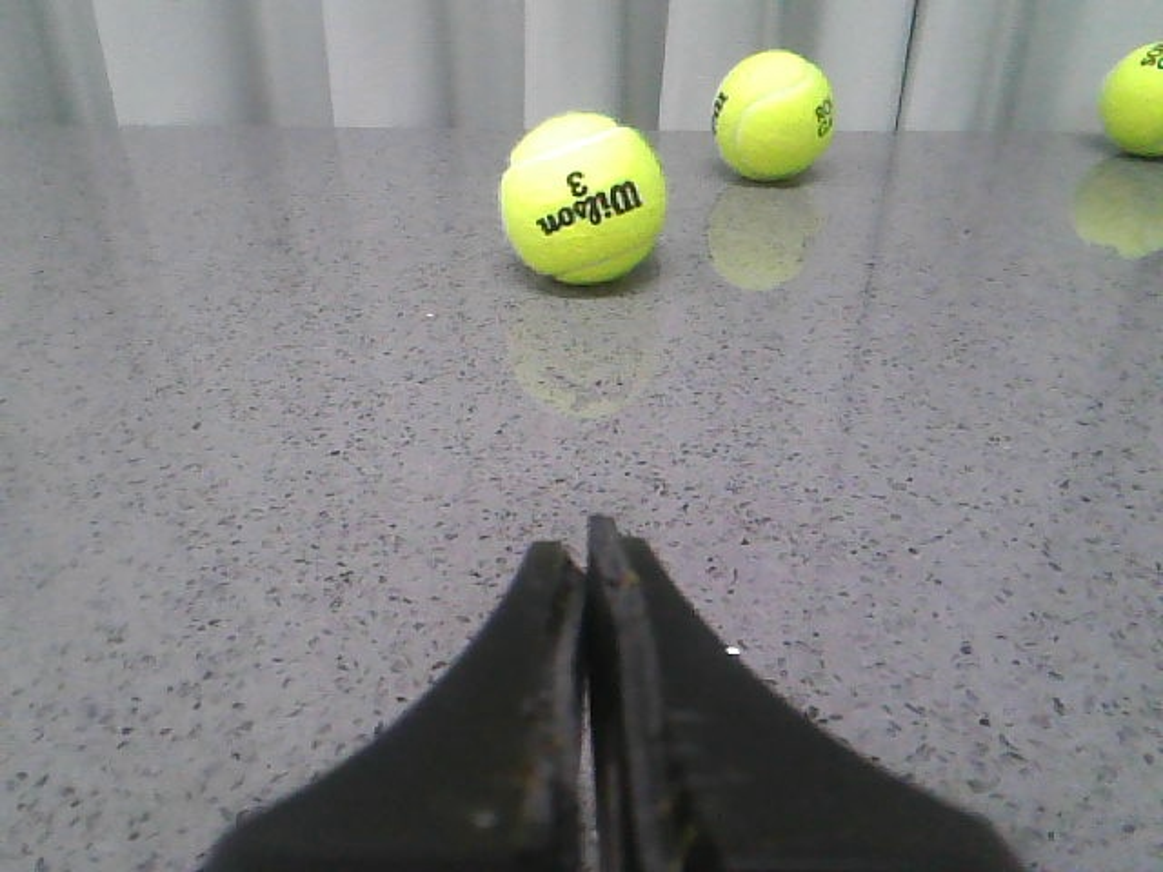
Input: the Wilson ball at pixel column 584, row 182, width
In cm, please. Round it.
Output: 7
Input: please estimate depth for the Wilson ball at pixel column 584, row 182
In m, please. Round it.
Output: 0.34
